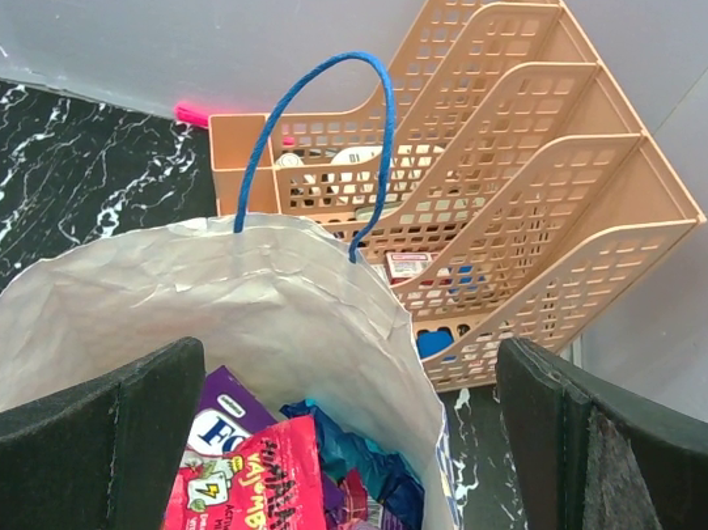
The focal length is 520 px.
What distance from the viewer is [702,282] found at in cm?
44.0

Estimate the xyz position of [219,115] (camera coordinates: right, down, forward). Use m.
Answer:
(-0.148, -0.164, 0.582)

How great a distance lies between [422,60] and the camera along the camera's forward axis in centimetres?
56.9

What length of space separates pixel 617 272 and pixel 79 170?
594mm

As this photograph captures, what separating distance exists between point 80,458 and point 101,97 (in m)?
0.72

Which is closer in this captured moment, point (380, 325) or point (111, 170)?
point (380, 325)

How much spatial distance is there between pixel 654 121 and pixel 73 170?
69.1 centimetres

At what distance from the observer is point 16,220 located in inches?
22.89

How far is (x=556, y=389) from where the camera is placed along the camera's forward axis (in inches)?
4.02

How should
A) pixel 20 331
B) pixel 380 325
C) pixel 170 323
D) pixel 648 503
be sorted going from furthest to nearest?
pixel 170 323
pixel 380 325
pixel 20 331
pixel 648 503

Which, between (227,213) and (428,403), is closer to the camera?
(428,403)

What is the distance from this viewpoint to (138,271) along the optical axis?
29.1 centimetres

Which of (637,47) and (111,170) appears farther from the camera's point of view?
(111,170)

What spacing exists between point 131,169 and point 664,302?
2.009 feet

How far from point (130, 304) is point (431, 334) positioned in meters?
0.32

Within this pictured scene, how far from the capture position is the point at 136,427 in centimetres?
10.5

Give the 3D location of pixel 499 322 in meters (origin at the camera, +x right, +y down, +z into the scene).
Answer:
(0.116, 0.046, 0.404)

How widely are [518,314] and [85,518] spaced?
14.19 inches

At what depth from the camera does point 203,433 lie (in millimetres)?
355

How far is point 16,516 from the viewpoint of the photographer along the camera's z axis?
0.227 feet

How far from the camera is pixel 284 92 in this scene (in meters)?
0.66

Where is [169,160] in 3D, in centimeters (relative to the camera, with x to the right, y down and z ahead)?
(-22.9, -13.0, 65.7)

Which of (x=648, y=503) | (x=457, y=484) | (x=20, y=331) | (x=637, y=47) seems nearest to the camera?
(x=648, y=503)
